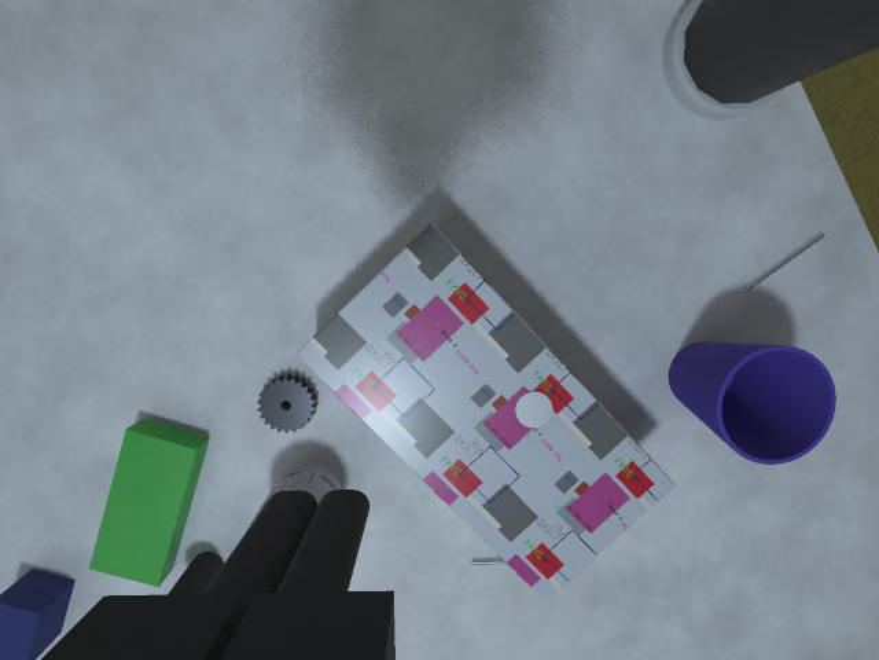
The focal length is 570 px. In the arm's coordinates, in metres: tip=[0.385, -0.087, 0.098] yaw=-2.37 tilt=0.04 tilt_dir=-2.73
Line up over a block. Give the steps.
Block: pixel (149, 502)
Where the gripper would land: (372, 367)
Offset right in the picture ≈ -0.168 m
Offset up in the picture ≈ -0.106 m
Picture right, in the arm's axes = (cos(yaw), sin(yaw)) = (cos(-2.37), sin(-2.37)) = (-0.717, -0.697)
Picture up, in the arm's axes = (-sin(yaw), cos(yaw)) = (0.697, -0.717)
Move = offset right × picture right + offset up × picture up = -0.168 × (-0.717, -0.697) + (-0.106) × (0.697, -0.717) = (0.047, 0.193) m
New position = tip + move = (0.385, -0.087) + (0.047, 0.193) = (0.432, 0.106) m
Length of the move = √(0.047² + 0.193²) = 0.199 m
Lined up already (within 0.02 m)? 0.199 ≥ 0.02, so no
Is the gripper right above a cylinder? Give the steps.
Cylinder: pixel (198, 574)
Where the gripper would land: (372, 367)
Offset right in the picture ≈ -0.134 m
Offset up in the picture ≈ -0.160 m
Picture right, in the arm's axes = (cos(yaw), sin(yaw)) = (cos(-2.37), sin(-2.37)) = (-0.717, -0.697)
Picture up, in the arm's axes = (-sin(yaw), cos(yaw)) = (0.697, -0.717)
Move = offset right × picture right + offset up × picture up = -0.134 × (-0.717, -0.697) + (-0.160) × (0.697, -0.717) = (-0.015, 0.208) m
New position = tip + move = (0.385, -0.087) + (-0.015, 0.208) = (0.370, 0.121) m
Length of the move = √((-0.015)² + 0.208²) = 0.209 m
Lined up (within 0.02 m)? 0.209 ≥ 0.02, so no
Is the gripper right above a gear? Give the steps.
Gear: pixel (280, 409)
Where the gripper would land: (372, 367)
Offset right in the picture ≈ -0.072 m
Offset up in the picture ≈ -0.041 m
Picture right, in the arm's axes = (cos(yaw), sin(yaw)) = (cos(-2.37), sin(-2.37)) = (-0.717, -0.697)
Picture up, in the arm's axes = (-sin(yaw), cos(yaw)) = (0.697, -0.717)
Move = offset right × picture right + offset up × picture up = -0.072 × (-0.717, -0.697) + (-0.041) × (0.697, -0.717) = (0.023, 0.080) m
New position = tip + move = (0.385, -0.087) + (0.023, 0.080) = (0.408, -0.007) m
Length of the move = √(0.023² + 0.080²) = 0.083 m
Lined up (within 0.02 m)? 0.083 ≥ 0.02, so no
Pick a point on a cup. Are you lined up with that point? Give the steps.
Cup: pixel (757, 398)
Where the gripper would land: (372, 367)
Offset right in the picture ≈ 0.275 m
Offset up in the picture ≈ -0.036 m
Picture right, in the arm's axes = (cos(yaw), sin(yaw)) = (cos(-2.37), sin(-2.37)) = (-0.717, -0.697)
Picture up, in the arm's axes = (-sin(yaw), cos(yaw)) = (0.697, -0.717)
Move = offset right × picture right + offset up × picture up = 0.275 × (-0.717, -0.697) + (-0.036) × (0.697, -0.717) = (-0.222, -0.166) m
New position = tip + move = (0.385, -0.087) + (-0.222, -0.166) = (0.163, -0.253) m
Length of the move = √((-0.222)² + (-0.166)²) = 0.277 m
Lined up (within 0.02 m)? 0.277 ≥ 0.02, so no
